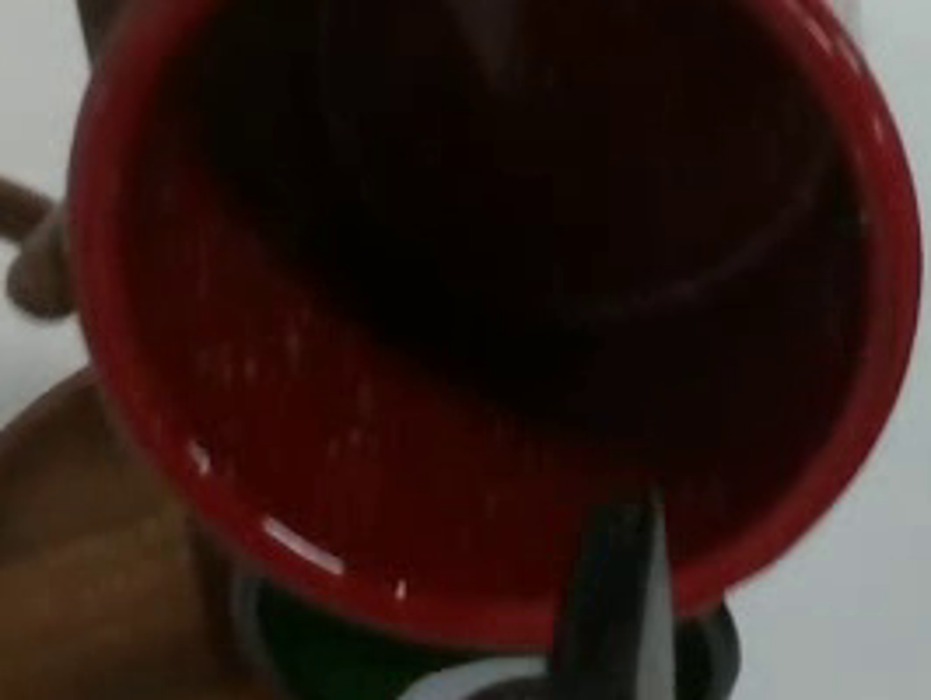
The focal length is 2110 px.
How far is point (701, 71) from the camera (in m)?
0.315
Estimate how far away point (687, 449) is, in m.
0.289
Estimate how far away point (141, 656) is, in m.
0.432
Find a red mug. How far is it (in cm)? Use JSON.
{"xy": [491, 201], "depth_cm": 32.8}
